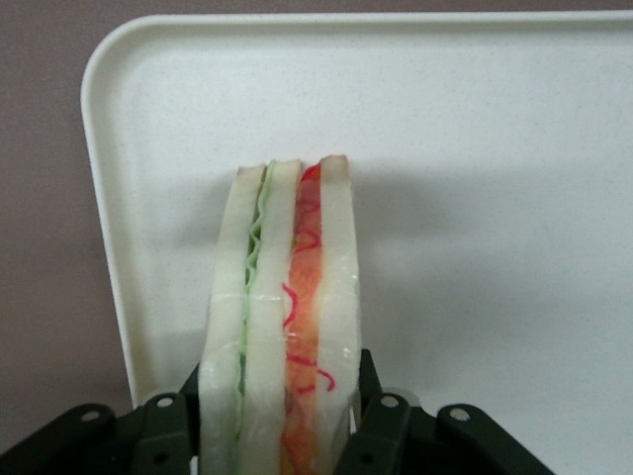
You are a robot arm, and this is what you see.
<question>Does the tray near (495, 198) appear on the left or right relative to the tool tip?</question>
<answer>Right</answer>
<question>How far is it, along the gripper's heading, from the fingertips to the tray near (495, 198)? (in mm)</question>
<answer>22 millimeters</answer>
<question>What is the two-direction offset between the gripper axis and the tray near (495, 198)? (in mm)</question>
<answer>Right: 93 millimeters, up: 70 millimeters</answer>
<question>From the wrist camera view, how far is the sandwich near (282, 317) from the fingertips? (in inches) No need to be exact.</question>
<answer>2 inches</answer>
